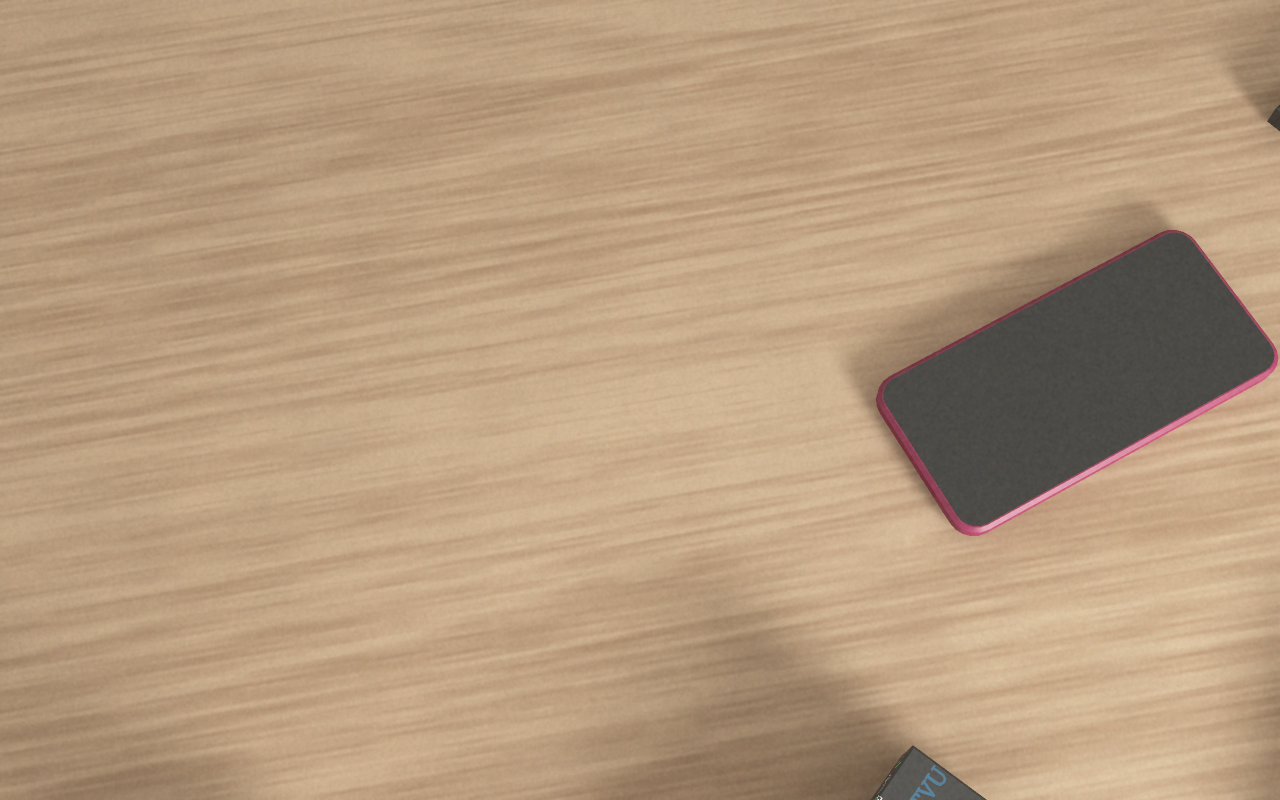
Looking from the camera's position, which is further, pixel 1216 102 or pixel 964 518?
pixel 1216 102

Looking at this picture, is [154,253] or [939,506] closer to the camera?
[939,506]

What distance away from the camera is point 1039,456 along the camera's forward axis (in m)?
0.546

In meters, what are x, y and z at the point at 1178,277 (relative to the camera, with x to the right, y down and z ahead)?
(0.208, -0.047, 0.568)

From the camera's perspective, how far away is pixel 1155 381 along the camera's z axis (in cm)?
55.4

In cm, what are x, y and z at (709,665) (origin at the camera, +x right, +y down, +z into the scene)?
(2.5, 9.6, 53.4)

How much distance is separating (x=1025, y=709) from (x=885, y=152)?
0.228m

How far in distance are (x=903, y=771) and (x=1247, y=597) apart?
0.496ft

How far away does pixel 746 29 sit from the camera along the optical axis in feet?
2.052

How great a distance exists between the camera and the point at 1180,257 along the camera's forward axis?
57.1cm

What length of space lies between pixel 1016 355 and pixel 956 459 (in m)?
0.049

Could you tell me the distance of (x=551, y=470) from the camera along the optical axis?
56.2 centimetres

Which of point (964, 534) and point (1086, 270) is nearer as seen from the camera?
point (964, 534)

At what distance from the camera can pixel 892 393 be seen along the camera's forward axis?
557 millimetres

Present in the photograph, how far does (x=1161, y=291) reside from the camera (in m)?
0.567

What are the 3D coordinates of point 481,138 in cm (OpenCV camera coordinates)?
(-6.6, -10.9, 61.3)

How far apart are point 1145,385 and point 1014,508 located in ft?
0.233

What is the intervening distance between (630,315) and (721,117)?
96 mm

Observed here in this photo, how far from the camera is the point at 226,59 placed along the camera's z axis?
0.632 m

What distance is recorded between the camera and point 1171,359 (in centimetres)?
55.7

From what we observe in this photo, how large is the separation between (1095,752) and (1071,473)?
0.329 ft
